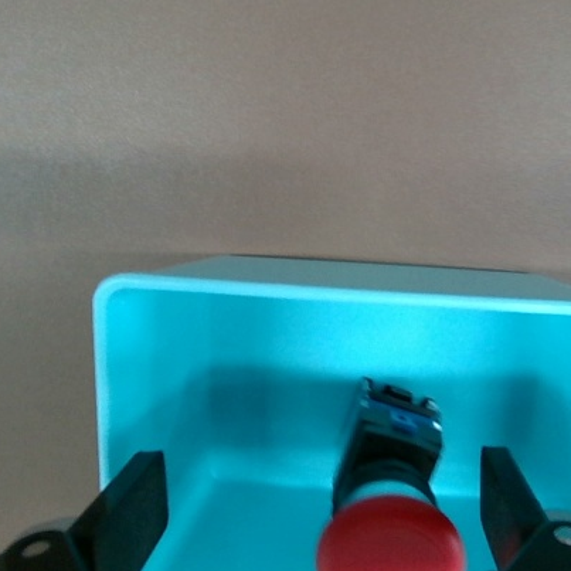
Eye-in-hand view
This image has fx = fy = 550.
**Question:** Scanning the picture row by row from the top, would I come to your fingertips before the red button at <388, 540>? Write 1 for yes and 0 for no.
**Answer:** 1

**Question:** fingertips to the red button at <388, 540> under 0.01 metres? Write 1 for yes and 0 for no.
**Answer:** 0

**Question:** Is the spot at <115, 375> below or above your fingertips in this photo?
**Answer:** above

